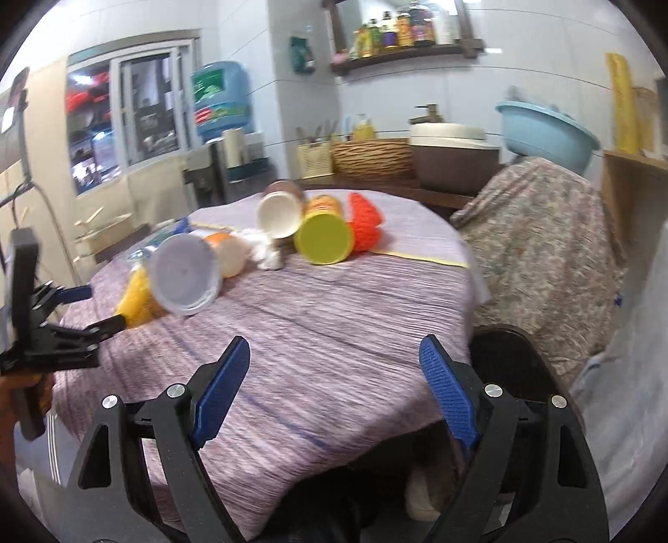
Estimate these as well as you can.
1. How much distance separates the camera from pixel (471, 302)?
About 0.25 meters.
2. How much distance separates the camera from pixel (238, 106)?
About 0.97 meters.
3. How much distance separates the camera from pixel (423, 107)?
About 0.85 meters.
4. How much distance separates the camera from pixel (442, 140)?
About 0.54 meters.
